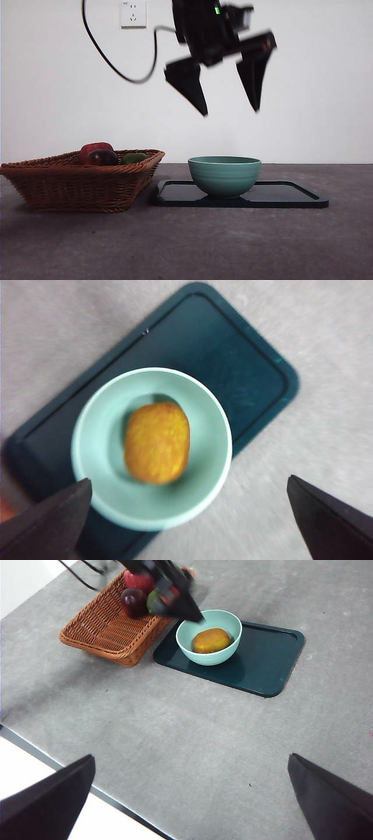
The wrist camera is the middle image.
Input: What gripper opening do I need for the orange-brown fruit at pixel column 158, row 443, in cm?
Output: ~5.5cm
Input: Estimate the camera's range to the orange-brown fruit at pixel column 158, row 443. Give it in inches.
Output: ~8.5in
